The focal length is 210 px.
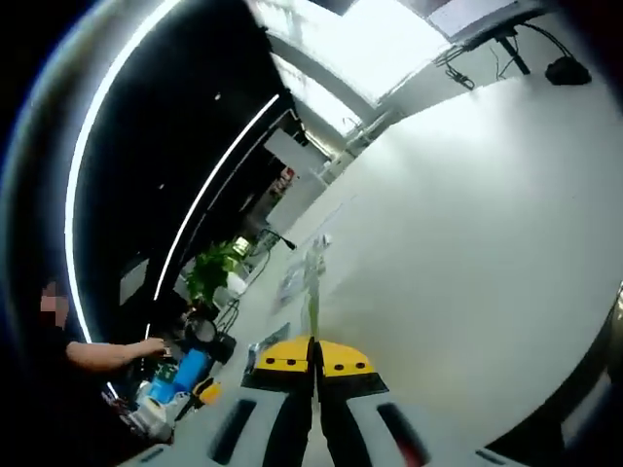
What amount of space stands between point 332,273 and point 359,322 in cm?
12.5

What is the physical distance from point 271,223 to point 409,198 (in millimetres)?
1154

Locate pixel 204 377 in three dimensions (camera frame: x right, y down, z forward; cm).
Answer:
(-38.3, 44.4, 47.6)

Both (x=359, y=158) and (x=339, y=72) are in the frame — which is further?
(x=339, y=72)

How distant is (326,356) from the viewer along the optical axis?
3.38 inches

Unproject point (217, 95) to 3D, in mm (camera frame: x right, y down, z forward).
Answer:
(-1522, -2079, 2143)

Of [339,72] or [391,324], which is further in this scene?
[339,72]

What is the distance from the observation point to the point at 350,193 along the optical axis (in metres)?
0.565

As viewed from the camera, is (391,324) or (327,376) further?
(391,324)

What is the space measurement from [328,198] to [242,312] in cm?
54.1

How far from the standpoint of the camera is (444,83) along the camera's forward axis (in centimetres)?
80.7

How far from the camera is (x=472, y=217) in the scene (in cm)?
13.9

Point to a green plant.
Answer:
[212,271]

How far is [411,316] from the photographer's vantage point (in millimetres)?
132

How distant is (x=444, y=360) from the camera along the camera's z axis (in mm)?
87

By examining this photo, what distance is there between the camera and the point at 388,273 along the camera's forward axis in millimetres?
189

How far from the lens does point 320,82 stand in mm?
2000

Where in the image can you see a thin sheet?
(312, 292)

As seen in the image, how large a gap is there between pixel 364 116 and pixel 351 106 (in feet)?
0.666
